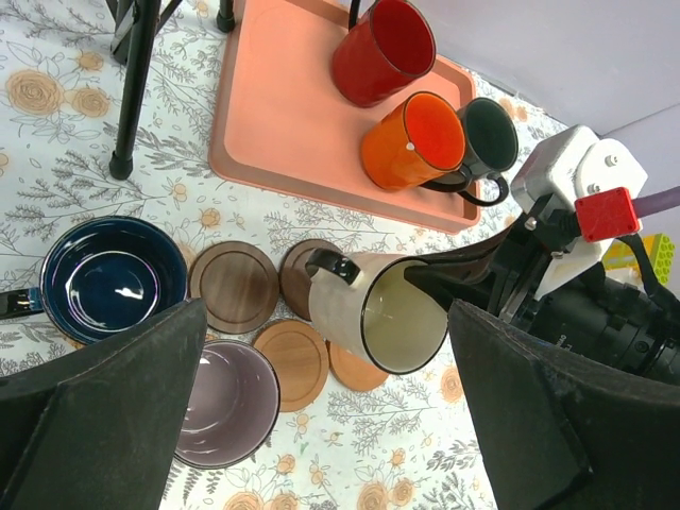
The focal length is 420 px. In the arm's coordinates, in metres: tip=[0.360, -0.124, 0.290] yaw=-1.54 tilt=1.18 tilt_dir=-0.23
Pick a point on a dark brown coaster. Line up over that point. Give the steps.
Dark brown coaster: at (235, 276)
Going straight down, the gripper lands at: (172, 336)
Offset right in the image ≈ 0.052 m
Offset up in the image ≈ 0.058 m
Image right, in the arm's axes = (cos(yaw), sin(yaw)) = (cos(-1.54), sin(-1.54)) = (0.031, -1.000)
Image up, in the arm's axes = (-sin(yaw), cos(yaw)) = (1.000, 0.031)
Move = offset right · image right + offset up · image up = 0.052 · (0.031, -1.000) + 0.058 · (1.000, 0.031) = (0.060, -0.050) m
Target = tip + move = (0.360, -0.124) + (0.060, -0.050) = (0.420, -0.174) m
Length of the move = √(0.060² + (-0.050)²) = 0.078 m
Lined up before moving (within 0.02 m)? 0.078 ≥ 0.02, so no
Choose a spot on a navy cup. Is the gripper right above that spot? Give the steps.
Navy cup: at (114, 271)
Going straight down, the gripper lands at: (172, 336)
Offset right in the image ≈ -0.053 m
Offset up in the image ≈ 0.051 m
Image right, in the arm's axes = (cos(yaw), sin(yaw)) = (cos(-1.54), sin(-1.54)) = (0.031, -1.000)
Image up, in the arm's axes = (-sin(yaw), cos(yaw)) = (1.000, 0.031)
Move = offset right · image right + offset up · image up = -0.053 · (0.031, -1.000) + 0.051 · (1.000, 0.031) = (0.049, 0.055) m
Target = tip + move = (0.360, -0.124) + (0.049, 0.055) = (0.409, -0.069) m
Length of the move = √(0.049² + 0.055²) = 0.074 m
Lined up (within 0.02 m)? 0.074 ≥ 0.02, so no
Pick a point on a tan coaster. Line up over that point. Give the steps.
Tan coaster: at (293, 347)
Going straight down, the gripper lands at: (172, 336)
Offset right in the image ≈ 0.117 m
Offset up in the image ≈ -0.008 m
Image right, in the arm's axes = (cos(yaw), sin(yaw)) = (cos(-1.54), sin(-1.54)) = (0.031, -1.000)
Image up, in the arm's axes = (-sin(yaw), cos(yaw)) = (1.000, 0.031)
Move = offset right · image right + offset up · image up = 0.117 · (0.031, -1.000) + (-0.008) · (1.000, 0.031) = (-0.004, -0.117) m
Target = tip + move = (0.360, -0.124) + (-0.004, -0.117) = (0.356, -0.241) m
Length of the move = √((-0.004)² + (-0.117)²) = 0.117 m
Lined up before moving (within 0.02 m)? 0.117 ≥ 0.02, so no
